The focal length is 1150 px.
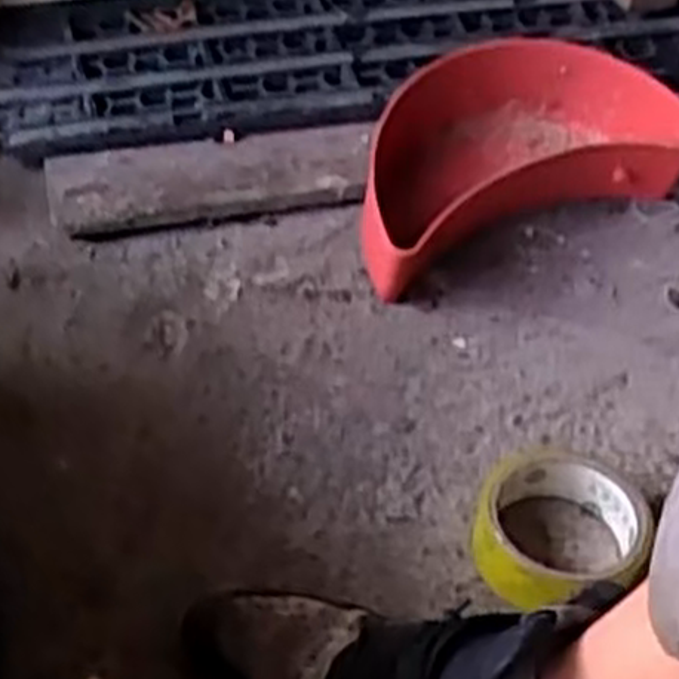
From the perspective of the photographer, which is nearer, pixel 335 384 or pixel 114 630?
pixel 114 630

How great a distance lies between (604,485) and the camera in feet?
2.324

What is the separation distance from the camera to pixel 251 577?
2.231ft

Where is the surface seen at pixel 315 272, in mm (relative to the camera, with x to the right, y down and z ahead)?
(-18, -49, 846)

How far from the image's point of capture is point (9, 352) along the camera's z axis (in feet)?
2.528

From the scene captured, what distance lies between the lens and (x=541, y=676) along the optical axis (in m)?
0.496

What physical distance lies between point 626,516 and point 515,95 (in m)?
0.346

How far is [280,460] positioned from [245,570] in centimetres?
8.2

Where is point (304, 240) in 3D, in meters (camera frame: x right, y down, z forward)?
(-0.027, -0.073, 0.865)

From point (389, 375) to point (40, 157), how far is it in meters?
0.320

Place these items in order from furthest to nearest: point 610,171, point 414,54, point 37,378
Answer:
1. point 414,54
2. point 610,171
3. point 37,378

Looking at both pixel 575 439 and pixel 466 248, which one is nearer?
pixel 575 439

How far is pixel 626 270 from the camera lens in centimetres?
86.9

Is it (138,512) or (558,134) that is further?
(558,134)

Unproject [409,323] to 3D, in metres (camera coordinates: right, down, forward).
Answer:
(0.049, -0.010, 0.825)

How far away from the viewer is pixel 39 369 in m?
0.767

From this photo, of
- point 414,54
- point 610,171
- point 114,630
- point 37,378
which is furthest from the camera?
point 414,54

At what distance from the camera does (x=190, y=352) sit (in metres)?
0.792

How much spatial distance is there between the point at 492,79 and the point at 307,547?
1.259 ft

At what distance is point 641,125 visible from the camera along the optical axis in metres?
0.881

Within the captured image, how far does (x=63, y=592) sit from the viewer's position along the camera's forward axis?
2.191 feet

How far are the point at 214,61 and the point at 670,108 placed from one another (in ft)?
1.139

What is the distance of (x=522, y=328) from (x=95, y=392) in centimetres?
30.3
